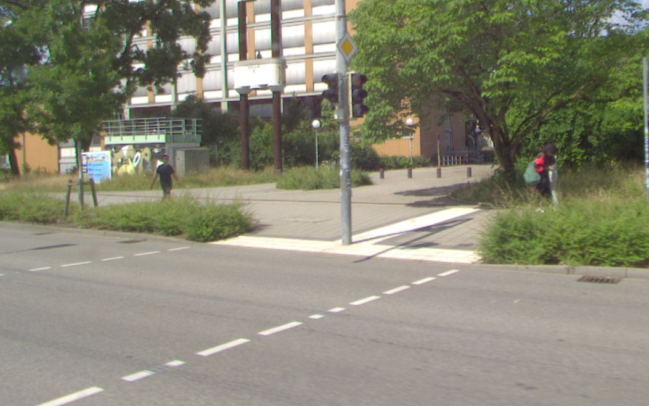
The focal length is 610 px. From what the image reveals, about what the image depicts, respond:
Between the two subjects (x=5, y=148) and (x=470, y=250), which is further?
(x=5, y=148)

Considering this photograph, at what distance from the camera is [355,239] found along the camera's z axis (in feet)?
39.8

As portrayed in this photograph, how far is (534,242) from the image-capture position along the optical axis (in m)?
8.84

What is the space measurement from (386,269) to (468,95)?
1097 centimetres

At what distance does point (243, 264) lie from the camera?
1005cm

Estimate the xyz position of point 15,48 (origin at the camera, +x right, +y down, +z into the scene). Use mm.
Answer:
(-18343, -8971, 38078)

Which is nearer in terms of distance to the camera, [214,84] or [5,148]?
[5,148]

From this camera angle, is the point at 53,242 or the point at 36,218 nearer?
the point at 53,242

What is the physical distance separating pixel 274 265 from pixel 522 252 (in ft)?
12.9

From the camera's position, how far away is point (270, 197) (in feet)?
73.6

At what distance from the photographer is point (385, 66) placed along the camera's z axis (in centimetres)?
1767

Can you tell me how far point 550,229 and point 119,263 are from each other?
6999 mm

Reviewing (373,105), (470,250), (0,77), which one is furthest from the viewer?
(0,77)

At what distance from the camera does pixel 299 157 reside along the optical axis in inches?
1606

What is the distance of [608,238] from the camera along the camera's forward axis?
817 cm

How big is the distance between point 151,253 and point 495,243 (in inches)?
254

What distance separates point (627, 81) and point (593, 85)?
5.92 feet

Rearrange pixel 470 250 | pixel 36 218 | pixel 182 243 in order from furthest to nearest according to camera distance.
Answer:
pixel 36 218 > pixel 182 243 > pixel 470 250

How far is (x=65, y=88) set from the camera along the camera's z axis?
660 inches

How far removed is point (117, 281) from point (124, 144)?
2737cm

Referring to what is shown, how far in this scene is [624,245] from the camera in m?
8.01

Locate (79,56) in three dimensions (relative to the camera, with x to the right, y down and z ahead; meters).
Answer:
(-6.55, -3.81, 16.94)

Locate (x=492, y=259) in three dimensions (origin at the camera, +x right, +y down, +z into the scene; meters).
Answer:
(2.58, 0.83, 9.13)
